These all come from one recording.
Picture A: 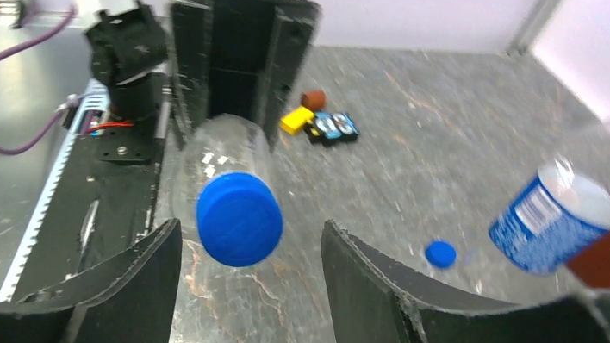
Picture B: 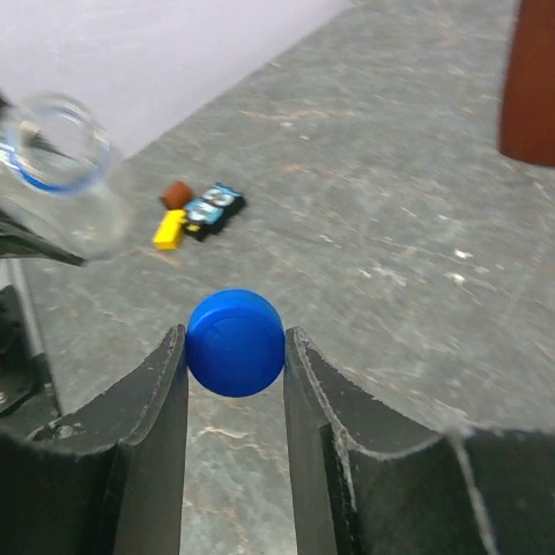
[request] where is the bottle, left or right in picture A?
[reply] right
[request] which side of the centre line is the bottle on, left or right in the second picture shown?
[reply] left
